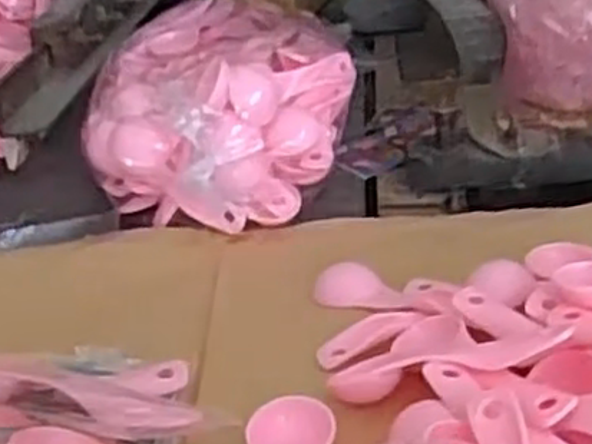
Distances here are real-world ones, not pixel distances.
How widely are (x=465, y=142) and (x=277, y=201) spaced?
125mm

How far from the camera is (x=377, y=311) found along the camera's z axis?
1.618ft

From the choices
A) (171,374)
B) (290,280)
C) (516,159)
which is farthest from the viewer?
(516,159)

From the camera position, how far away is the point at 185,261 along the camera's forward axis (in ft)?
1.86

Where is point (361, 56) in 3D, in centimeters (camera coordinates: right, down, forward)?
(6.1, -15.2, 90.8)

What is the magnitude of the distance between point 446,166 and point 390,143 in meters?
0.09

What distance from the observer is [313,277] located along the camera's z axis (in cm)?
54.1

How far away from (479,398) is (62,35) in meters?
0.42

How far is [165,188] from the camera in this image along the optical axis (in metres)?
0.60

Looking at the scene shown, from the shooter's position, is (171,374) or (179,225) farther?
(179,225)

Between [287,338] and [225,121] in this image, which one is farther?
[225,121]

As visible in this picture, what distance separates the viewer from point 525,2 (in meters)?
0.62

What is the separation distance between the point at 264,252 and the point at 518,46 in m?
0.23

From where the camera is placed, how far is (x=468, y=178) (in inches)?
23.89

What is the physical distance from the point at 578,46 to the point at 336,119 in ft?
0.53

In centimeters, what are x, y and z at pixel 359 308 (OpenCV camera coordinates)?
(3.2, 4.4, 49.7)

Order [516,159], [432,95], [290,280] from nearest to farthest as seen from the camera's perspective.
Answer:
[290,280] < [516,159] < [432,95]

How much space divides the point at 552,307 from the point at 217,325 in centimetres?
17.3

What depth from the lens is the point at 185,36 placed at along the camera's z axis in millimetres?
726

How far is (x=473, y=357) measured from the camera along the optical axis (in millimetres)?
410

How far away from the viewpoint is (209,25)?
29.26 inches

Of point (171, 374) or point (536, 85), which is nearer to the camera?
point (171, 374)

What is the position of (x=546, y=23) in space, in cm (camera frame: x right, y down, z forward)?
(16.0, -12.7, 62.2)
